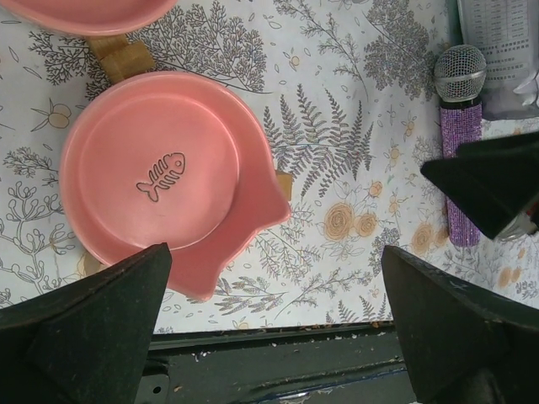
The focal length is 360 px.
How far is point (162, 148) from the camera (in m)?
0.234
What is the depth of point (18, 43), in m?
0.204
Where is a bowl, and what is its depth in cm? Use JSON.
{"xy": [167, 172], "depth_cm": 23.9}
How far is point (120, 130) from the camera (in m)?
0.217
